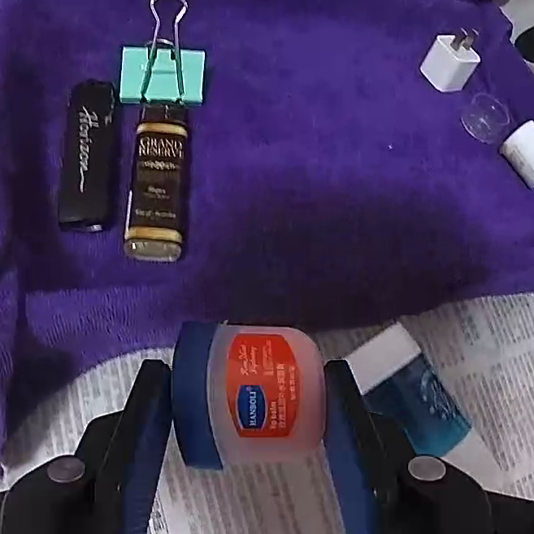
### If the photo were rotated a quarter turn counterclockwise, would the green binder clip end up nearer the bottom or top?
bottom

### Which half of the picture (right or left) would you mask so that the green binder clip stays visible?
right

